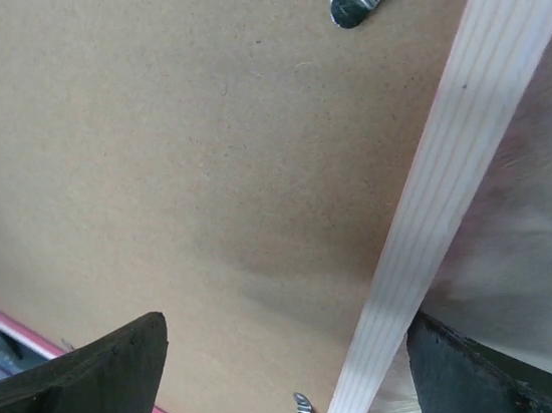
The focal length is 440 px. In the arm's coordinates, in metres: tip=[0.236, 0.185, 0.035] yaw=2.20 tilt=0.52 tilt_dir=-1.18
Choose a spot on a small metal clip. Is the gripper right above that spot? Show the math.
Small metal clip: pixel (304, 405)
Spot straight below the gripper: (309, 288)
Error right in the picture ≈ -0.001 m
Error up in the picture ≈ -0.087 m
Picture right, in the arm's axes = (cos(yaw), sin(yaw)) = (cos(2.20), sin(2.20)) = (-0.589, 0.808)
Picture up, in the arm's axes = (-sin(yaw), cos(yaw)) = (-0.808, -0.589)
Move = error right * picture right + error up * picture up = -0.001 * (-0.589, 0.808) + (-0.087) * (-0.808, -0.589) = (0.071, 0.050) m
Goal = tip + move = (0.236, 0.185) + (0.071, 0.050) = (0.307, 0.235) m
Length of the move = sqrt(0.071^2 + 0.050^2) = 0.087 m
Lined up (within 0.02 m)? 0.087 >= 0.02, so no
